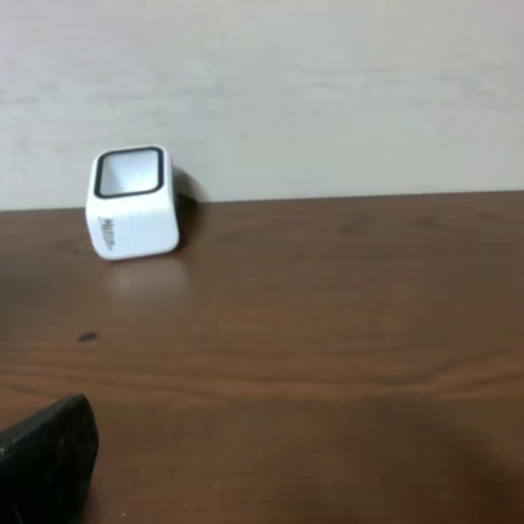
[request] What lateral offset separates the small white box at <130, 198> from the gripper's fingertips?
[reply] 19.7 cm to the left
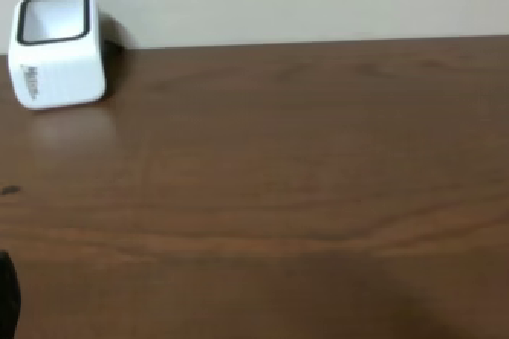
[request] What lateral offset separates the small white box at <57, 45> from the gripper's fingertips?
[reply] 19.5 cm to the left
